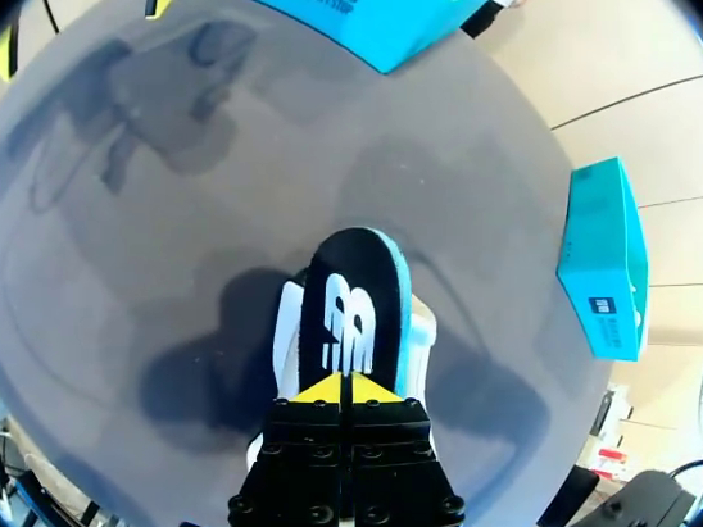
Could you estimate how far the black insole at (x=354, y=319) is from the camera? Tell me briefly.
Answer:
That's 107 millimetres.
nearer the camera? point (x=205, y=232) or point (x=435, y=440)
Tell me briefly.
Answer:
Point (x=205, y=232), it seems.
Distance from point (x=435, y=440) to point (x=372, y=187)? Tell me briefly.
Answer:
About 288 millimetres, straight-line.
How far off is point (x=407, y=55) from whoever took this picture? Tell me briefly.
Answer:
Roughly 256 millimetres from the viewpoint.
